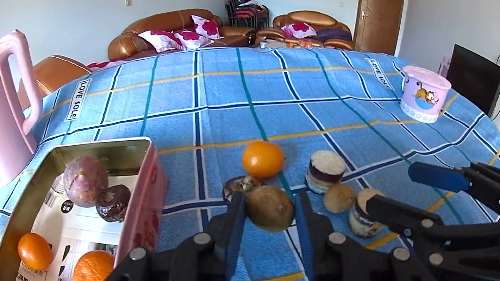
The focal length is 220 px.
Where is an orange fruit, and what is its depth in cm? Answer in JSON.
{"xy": [262, 157], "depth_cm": 19.2}
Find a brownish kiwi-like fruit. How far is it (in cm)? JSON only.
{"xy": [268, 205], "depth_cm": 11.2}
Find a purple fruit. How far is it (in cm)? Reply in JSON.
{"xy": [112, 202], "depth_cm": 13.6}
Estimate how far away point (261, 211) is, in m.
0.11
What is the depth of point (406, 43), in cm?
308.8
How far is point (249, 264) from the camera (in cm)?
13.2
